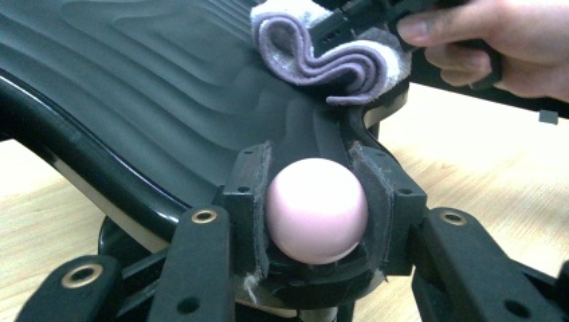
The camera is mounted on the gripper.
The z-distance from the camera to the pink knob @ (318,209) is 8.4 cm.
How much farther point (285,46) is than point (236,230) from the camera: 14.8 cm.
Point (146,263) lies at roughly 7.0 cm from the camera.
The estimated depth of point (93,282) from the camera is 5.6 cm.
